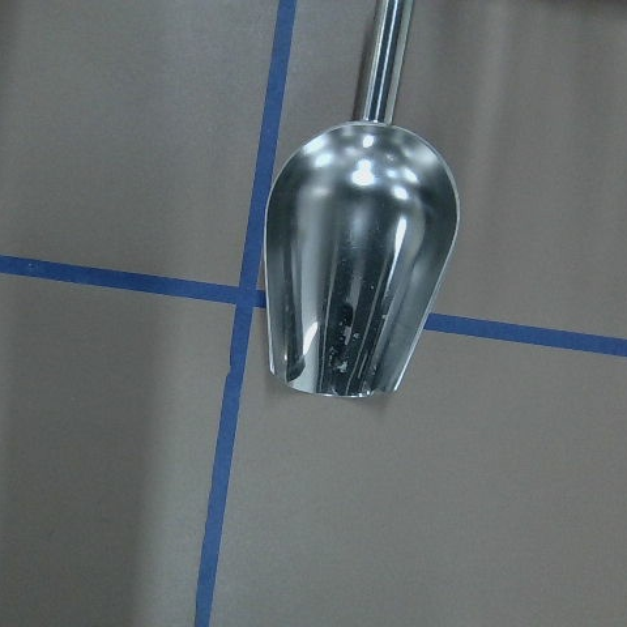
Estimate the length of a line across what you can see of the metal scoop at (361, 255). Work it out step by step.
Real span ≈ 17.9 cm
Opposite edges: (361, 75), (361, 396)
Span in the image = 396 − 75 = 321 px
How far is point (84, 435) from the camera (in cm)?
34.5
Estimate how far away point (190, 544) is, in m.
0.35
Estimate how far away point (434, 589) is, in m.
0.35
